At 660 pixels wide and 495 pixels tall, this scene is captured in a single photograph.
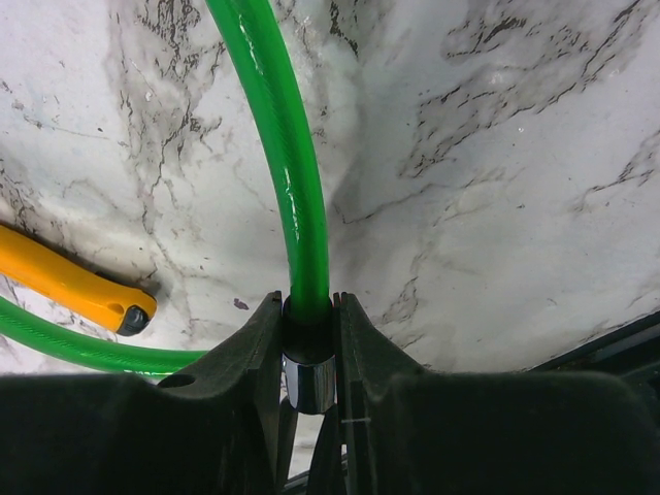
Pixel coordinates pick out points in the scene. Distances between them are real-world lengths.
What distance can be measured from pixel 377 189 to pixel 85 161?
12.5cm

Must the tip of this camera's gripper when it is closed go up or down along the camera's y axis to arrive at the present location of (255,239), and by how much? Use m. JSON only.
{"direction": "up", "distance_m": 0.024}

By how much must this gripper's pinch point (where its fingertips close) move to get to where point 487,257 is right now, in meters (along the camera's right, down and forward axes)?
(0.066, -0.017, 0.007)

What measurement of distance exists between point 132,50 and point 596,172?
0.15m

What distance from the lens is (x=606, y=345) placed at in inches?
7.06

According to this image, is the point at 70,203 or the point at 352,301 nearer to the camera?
the point at 352,301

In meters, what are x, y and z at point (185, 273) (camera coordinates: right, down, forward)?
(-0.077, 0.012, 0.210)

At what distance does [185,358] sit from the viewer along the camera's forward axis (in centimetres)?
15.6

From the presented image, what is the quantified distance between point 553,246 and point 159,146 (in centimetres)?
15.3

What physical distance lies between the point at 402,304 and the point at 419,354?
4.0cm

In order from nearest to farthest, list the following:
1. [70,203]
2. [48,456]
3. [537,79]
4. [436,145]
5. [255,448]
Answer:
1. [48,456]
2. [255,448]
3. [537,79]
4. [436,145]
5. [70,203]

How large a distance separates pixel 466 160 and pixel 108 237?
0.17 m

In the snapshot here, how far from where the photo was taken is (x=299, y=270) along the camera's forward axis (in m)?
0.12

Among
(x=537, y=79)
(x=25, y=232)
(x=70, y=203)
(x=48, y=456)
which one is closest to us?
(x=48, y=456)

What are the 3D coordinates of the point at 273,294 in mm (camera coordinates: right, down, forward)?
(-21, 15, 142)

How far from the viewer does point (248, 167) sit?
15.3 cm

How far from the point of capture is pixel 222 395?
64 millimetres

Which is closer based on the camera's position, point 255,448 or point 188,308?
point 255,448

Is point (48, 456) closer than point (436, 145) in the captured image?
Yes

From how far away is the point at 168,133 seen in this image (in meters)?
0.15

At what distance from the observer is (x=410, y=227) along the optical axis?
15.5 centimetres

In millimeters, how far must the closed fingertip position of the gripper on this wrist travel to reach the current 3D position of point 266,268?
51

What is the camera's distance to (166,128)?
0.488 feet

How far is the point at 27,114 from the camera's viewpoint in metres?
0.16

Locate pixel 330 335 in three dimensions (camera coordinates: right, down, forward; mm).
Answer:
(-1, 29, 138)

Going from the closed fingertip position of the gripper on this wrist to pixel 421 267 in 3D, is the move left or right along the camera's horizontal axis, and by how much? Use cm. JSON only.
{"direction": "right", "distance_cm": 4.2}

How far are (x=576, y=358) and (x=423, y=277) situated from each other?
86 millimetres
